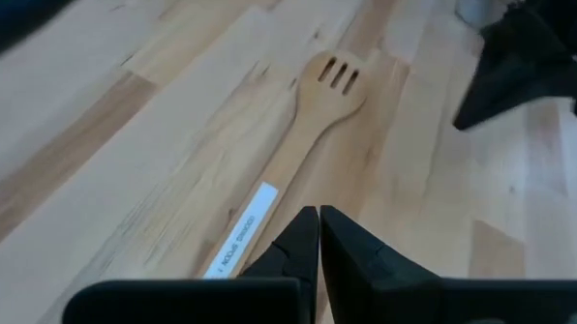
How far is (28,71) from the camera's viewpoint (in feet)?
0.73

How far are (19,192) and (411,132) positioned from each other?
0.29m

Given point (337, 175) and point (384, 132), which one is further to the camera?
point (384, 132)

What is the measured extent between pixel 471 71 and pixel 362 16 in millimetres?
139

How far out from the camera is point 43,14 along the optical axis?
9.99 inches

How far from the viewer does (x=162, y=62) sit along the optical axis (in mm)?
256

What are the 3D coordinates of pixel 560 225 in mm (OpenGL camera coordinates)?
(234, -55, -263)

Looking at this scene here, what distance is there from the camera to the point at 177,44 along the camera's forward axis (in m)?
0.27

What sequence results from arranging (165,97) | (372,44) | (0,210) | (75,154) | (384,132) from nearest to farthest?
(0,210)
(75,154)
(165,97)
(384,132)
(372,44)

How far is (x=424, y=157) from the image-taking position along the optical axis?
268 millimetres

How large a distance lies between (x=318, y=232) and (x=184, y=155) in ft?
0.52

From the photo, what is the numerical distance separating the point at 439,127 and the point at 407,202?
97 millimetres

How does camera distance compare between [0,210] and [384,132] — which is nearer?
[0,210]

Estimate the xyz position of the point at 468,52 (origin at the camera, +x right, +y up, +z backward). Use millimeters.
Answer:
(215, 131, -372)

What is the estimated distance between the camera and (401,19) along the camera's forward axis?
0.37 metres

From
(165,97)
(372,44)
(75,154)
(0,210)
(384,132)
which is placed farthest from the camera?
(372,44)

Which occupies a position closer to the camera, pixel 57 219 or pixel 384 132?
pixel 57 219

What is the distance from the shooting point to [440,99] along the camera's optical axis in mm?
314

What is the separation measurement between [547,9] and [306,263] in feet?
0.80

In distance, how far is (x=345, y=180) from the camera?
237mm

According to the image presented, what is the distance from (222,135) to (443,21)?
13.25 inches

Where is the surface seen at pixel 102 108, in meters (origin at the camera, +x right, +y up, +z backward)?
(-0.132, 0.038, -0.222)

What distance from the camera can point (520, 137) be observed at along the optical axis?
1.023ft
